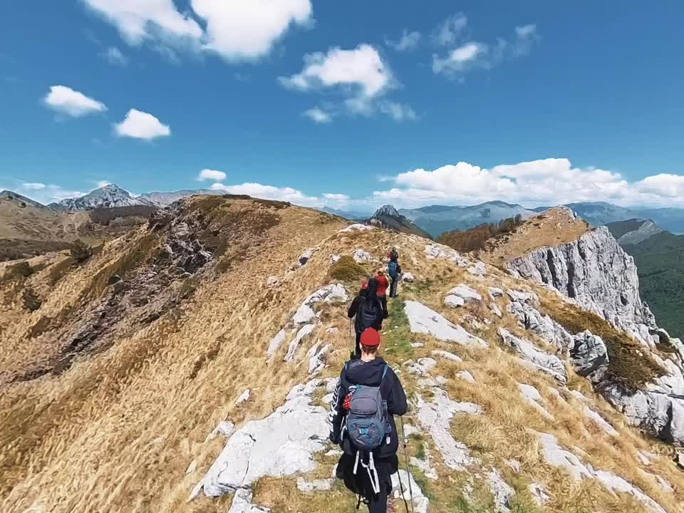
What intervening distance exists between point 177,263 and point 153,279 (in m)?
3.40

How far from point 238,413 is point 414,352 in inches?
313

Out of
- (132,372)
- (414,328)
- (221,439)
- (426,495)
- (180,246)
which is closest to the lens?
(426,495)

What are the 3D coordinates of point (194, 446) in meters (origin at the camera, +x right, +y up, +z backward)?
(-6.44, -8.42, -17.64)

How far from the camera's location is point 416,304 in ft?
72.9

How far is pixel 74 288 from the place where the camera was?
49589 mm

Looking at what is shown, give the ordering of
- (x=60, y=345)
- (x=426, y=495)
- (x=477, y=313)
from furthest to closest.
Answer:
(x=60, y=345) > (x=477, y=313) > (x=426, y=495)

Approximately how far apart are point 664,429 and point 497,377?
10.7 metres

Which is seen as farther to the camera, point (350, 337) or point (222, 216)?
point (222, 216)

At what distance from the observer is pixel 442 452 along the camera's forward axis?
10176 mm

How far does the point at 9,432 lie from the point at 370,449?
3446 cm

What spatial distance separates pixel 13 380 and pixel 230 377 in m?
26.1

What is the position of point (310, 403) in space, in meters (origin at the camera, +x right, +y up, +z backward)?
(-1.02, -4.93, -13.10)

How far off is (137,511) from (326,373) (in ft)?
28.5

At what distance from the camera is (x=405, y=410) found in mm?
7016

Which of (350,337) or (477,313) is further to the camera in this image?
(477,313)

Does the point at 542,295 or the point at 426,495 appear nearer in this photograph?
the point at 426,495

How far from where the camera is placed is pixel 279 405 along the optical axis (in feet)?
49.5

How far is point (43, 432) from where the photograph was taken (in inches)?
1087

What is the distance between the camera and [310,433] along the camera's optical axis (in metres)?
11.1

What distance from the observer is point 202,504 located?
34.6 feet

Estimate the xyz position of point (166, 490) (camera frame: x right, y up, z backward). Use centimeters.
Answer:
(-654, -881, -1504)

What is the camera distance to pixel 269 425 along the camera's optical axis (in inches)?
501
